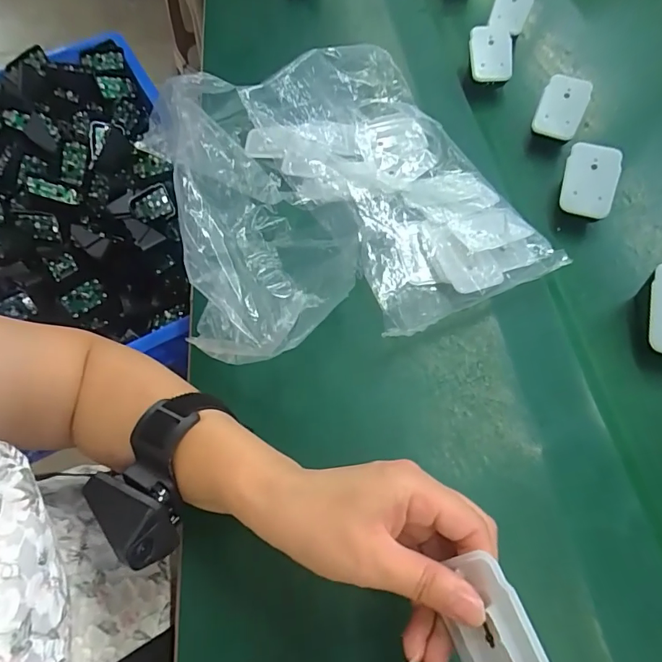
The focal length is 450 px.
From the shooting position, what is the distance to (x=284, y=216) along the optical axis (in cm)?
40.6

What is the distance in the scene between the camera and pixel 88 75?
0.659 metres

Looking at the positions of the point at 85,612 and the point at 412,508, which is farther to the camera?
the point at 85,612

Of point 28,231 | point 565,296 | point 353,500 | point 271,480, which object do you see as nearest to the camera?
point 353,500

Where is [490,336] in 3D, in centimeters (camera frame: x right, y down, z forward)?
(12.4, 0.5, 34.6)

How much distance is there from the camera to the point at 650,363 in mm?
340

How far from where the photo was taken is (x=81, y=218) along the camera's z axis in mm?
618

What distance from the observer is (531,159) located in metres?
0.446

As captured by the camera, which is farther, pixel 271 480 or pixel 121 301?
pixel 121 301

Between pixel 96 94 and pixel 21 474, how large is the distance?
26.12 inches

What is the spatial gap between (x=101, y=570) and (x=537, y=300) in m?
0.376

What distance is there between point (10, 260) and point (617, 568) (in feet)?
2.317

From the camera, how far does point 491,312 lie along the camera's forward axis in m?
0.361

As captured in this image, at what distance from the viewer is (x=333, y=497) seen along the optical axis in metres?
0.209

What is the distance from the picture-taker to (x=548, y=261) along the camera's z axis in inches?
13.64

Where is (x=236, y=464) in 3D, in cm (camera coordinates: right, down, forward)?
(-5.2, 7.3, 24.2)

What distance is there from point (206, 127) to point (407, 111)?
19.8cm

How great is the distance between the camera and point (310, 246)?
0.391 m

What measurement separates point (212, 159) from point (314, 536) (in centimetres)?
32.0

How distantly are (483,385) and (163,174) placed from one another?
0.519m

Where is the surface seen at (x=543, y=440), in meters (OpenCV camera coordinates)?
(0.146, 0.075, 0.307)

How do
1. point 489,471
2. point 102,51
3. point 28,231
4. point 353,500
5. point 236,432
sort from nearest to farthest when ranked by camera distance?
point 353,500
point 236,432
point 489,471
point 28,231
point 102,51

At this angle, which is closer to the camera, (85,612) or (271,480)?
(271,480)
